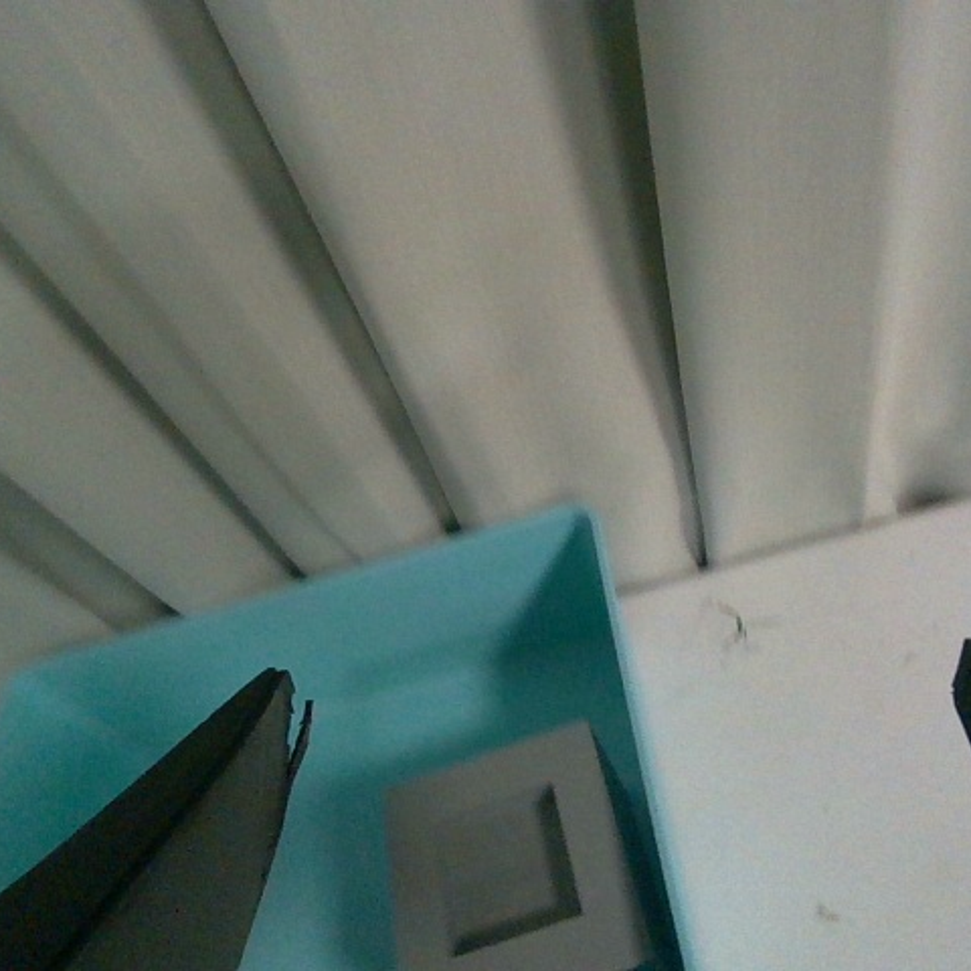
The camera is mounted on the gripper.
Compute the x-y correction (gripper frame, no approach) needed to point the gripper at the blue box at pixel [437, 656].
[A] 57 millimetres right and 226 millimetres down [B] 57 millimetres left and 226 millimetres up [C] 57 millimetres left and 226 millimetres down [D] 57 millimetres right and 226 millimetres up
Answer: C
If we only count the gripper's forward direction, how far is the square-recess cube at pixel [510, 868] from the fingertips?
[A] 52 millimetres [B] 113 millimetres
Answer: B
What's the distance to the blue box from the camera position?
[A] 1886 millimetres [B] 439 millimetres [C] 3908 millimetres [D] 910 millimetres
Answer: B
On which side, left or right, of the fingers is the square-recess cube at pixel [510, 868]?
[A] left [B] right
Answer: A
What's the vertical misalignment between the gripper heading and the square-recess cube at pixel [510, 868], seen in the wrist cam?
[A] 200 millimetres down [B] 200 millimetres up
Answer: A
